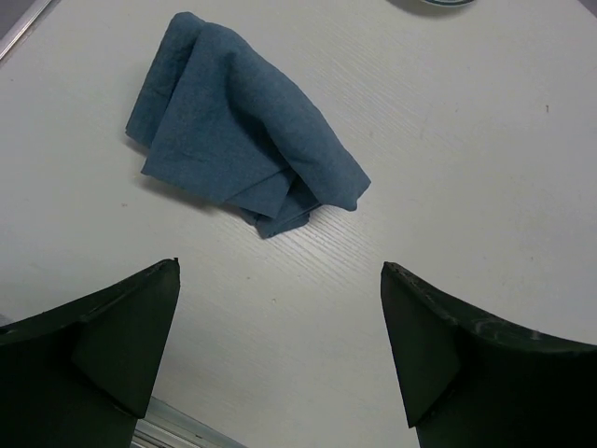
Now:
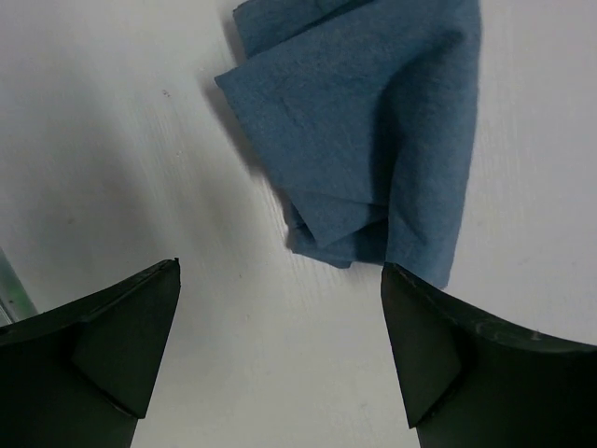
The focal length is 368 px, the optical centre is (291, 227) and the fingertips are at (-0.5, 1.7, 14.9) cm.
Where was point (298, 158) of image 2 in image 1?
[217, 177]
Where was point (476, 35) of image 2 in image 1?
[240, 47]
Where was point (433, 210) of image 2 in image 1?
[303, 142]
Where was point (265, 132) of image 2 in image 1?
[188, 178]
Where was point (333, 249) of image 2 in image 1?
[285, 214]
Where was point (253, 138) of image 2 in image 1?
[185, 186]
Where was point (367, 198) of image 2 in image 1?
[275, 168]
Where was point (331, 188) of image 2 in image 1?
[249, 179]
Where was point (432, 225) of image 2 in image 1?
[311, 150]
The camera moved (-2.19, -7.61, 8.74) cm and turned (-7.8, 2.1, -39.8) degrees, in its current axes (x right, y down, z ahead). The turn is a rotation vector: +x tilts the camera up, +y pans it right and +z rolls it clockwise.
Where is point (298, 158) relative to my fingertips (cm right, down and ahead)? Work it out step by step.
Match in image 1: (217, 177)
Lens distortion: small
Corrected for the turn = (217, 177) rotated by (7.8, -2.1, 39.8) degrees = (270, 86)
Disparity in y = 86 - 158 = -72 px
Pixels from centre = 86 - 227 = -141 px
Depth = (focal length * move down - pixels from centre * move ahead) / disparity = (368 * (-7.61) - (-141) * 8.74) / (-72) = (-2800.48 - (-1232.34)) / (-72) = -1568.14 / (-72) = 21.8 cm
Right of the camera = (x - centre x) * depth / focal length = (298 - 291) * 21.8 / 368 = 0.4 cm
Down from the camera = (y - centre y) * depth / focal length = (158 - 227) * 21.8 / 368 = -4.1 cm
From the fingertips = (right, down, depth) - fingertips = (0.4, -4.1, 21.8) - (-0.5, 1.7, 14.9) = (0.9, -5.8, 6.9) cm
Between the fingers? no
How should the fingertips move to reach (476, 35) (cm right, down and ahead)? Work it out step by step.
Match in image 1: (240, 47)
Lens distortion: small
Corrected for the turn = (240, 47) rotated by (7.8, -2.1, 39.8) degrees = (378, -11)
Disparity in x = 378 - 476 = -98 px
Pixels from centre = 378 - 291 = 87 px
Depth = (focal length * move right - pixels from centre * move ahead) / disparity = (368 * (-2.19) - 87 * 8.74) / (-98) = (-805.92 - 760.38) / (-98) = -1566.3 / (-98) = 16.0 cm
Right of the camera: about 8.2 cm
Down from the camera: about -8.5 cm
From the fingertips = (right, down, depth) - fingertips = (8.2, -8.5, 16.0) - (-0.5, 1.7, 14.9) = (8.7, -10.2, 1.1) cm
Between the fingers? no
